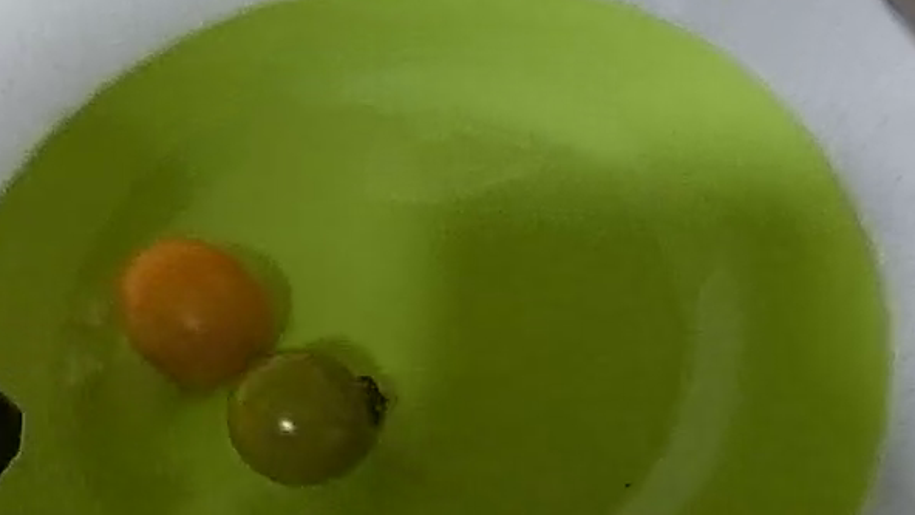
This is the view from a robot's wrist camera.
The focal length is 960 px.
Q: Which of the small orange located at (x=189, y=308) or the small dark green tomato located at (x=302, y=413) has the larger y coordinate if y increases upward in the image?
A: the small orange
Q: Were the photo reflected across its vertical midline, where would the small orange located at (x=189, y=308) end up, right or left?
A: right
